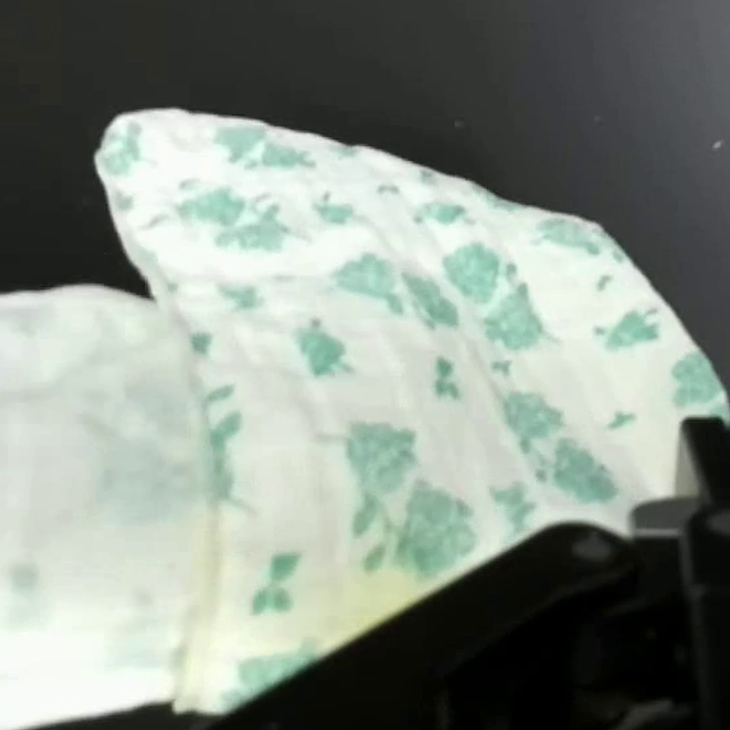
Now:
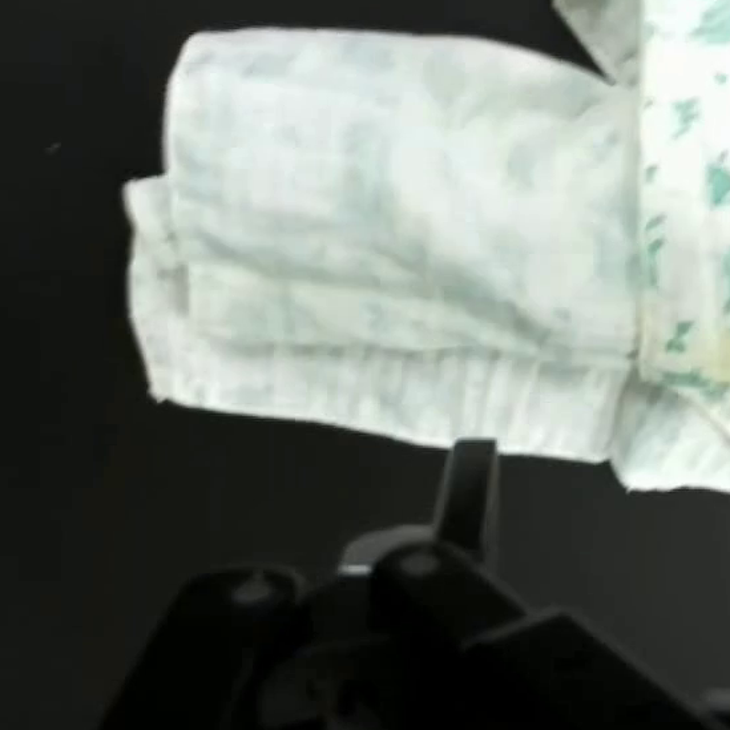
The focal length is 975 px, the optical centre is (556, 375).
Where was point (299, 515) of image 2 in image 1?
hidden
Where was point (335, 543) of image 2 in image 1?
hidden
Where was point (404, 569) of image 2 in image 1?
on the gripper
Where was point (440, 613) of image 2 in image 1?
on the gripper
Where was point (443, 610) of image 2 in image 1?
on the gripper
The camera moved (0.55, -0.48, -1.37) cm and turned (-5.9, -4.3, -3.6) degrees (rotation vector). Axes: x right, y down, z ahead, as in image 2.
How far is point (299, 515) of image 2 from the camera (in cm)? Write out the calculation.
Same point in image 1: hidden, so can't triangulate
Depth ≈ 31.8 cm
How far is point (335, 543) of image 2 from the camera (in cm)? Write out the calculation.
Same point in image 1: hidden, so can't triangulate
Depth ≈ 32.2 cm
